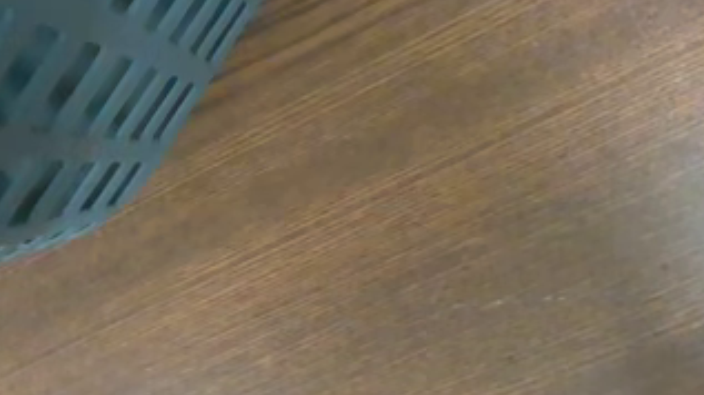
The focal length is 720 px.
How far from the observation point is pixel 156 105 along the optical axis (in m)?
0.254

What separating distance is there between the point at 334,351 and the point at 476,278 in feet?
0.234

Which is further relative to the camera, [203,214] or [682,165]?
[203,214]

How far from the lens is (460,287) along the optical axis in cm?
31.3

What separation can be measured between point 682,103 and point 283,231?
0.585ft

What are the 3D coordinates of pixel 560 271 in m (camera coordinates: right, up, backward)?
(0.089, -0.032, -0.307)

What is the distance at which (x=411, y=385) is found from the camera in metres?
0.315

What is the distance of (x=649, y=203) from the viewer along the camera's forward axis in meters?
0.302

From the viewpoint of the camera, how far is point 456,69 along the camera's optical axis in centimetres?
31.4

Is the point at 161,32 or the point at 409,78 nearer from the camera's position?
the point at 161,32

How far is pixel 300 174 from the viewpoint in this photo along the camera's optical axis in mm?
323

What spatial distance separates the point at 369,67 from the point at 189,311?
0.450 ft

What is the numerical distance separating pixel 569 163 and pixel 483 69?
0.178 ft

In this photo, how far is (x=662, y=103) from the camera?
30.2cm

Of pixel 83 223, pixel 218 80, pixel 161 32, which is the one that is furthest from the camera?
pixel 218 80

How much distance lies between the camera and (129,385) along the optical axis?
0.334 metres

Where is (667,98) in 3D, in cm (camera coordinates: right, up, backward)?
(13.1, 4.1, -30.1)

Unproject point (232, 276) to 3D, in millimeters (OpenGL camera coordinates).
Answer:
(-54, -36, -328)

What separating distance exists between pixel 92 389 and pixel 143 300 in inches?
1.99

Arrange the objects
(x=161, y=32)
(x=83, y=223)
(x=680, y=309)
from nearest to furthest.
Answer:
(x=161, y=32) < (x=83, y=223) < (x=680, y=309)

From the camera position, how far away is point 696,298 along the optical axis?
0.299 m

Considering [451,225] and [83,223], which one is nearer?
[83,223]

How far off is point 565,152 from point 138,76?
0.177 m
